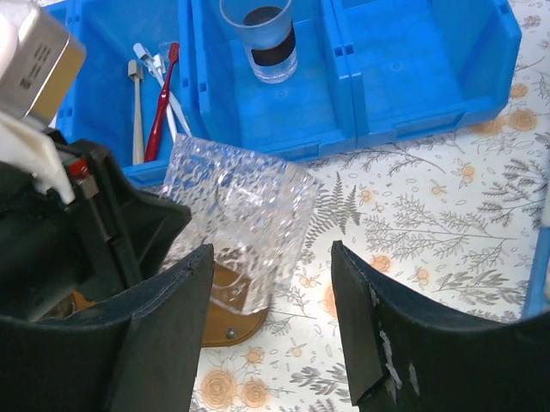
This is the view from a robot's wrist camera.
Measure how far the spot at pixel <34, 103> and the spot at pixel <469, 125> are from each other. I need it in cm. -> Approximately 42.3 cm
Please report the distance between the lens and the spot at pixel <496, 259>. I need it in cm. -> Approximately 35.3 cm
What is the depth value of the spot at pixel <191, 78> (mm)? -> Approximately 356 mm
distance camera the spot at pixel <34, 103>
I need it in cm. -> Approximately 13.2 cm
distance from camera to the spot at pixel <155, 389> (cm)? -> Approximately 7.9 cm
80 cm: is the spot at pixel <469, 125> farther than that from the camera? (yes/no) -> No
